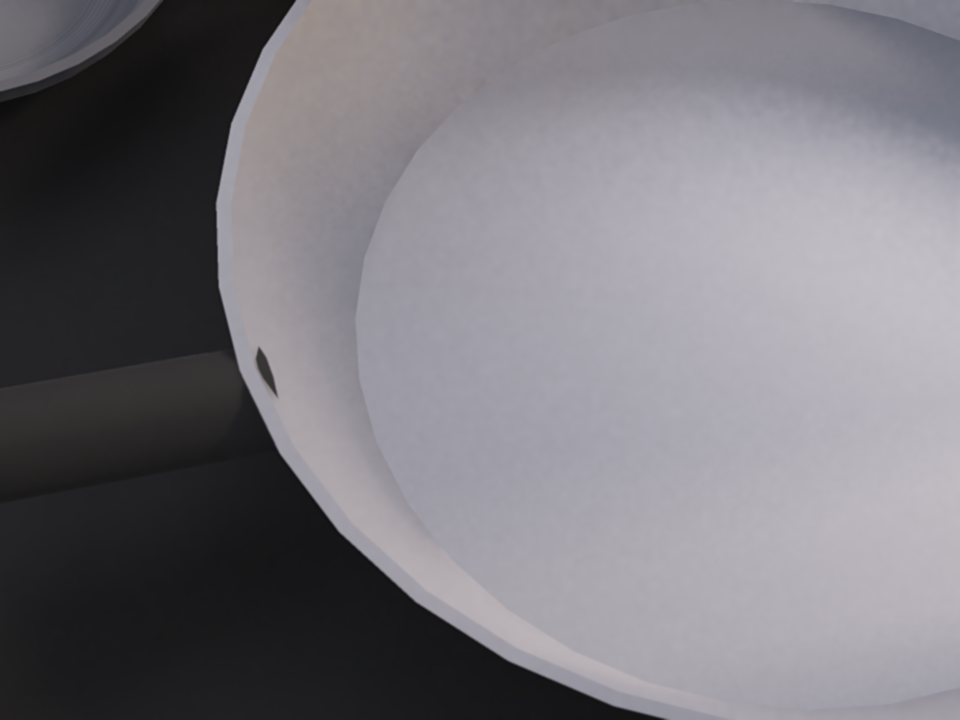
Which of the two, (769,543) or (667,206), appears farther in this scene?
(667,206)

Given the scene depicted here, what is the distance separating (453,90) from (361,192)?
0.125 ft

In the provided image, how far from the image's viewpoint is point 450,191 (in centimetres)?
59.1

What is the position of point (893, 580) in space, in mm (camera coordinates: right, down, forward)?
(84, 45, 536)

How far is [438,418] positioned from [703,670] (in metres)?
0.080

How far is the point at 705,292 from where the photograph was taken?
22.68 inches

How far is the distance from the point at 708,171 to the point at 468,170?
2.14 inches

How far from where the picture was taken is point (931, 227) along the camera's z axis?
1.923 feet

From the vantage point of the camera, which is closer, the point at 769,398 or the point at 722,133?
the point at 769,398

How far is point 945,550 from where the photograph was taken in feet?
1.773

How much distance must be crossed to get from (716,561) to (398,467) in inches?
2.73

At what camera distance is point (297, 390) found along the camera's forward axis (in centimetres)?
52.9

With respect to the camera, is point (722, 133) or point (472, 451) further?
point (722, 133)

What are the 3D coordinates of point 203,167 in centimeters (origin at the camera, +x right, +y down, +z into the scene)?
(-6.3, -4.4, 60.0)

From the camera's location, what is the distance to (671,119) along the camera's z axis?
603mm

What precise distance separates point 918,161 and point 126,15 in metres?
0.185

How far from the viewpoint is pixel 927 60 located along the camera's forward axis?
61.3 centimetres

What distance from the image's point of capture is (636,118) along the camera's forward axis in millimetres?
603

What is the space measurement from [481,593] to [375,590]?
0.025 metres

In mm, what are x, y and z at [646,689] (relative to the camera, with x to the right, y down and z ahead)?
(32, 63, 501)

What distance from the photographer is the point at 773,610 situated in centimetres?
53.2
